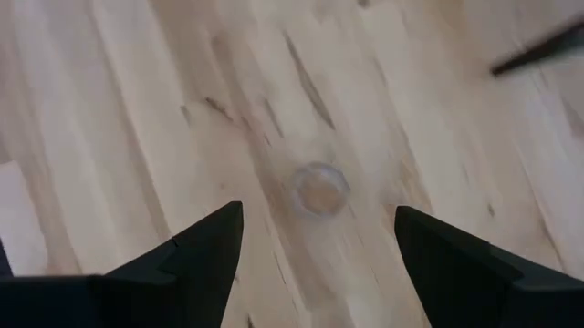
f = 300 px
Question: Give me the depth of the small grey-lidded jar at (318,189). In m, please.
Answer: Somewhere near 0.259 meters.

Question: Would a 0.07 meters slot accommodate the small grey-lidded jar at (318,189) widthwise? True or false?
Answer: True.

